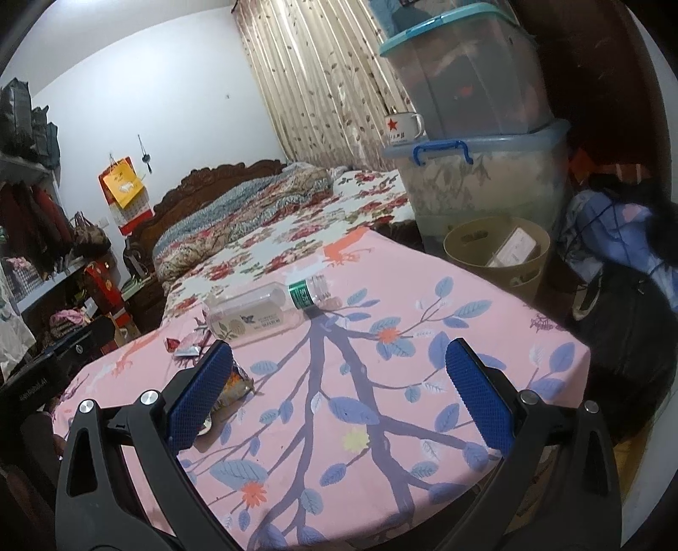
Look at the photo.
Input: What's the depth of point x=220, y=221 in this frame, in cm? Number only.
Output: 179.4
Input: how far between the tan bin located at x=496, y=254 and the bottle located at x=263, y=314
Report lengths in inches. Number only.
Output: 17.2
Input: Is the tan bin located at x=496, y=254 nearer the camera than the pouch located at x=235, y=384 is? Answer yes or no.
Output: No
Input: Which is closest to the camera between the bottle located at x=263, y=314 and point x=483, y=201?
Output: bottle located at x=263, y=314
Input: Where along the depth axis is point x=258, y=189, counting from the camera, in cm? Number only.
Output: 207.1
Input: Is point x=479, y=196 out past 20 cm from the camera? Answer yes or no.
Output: Yes
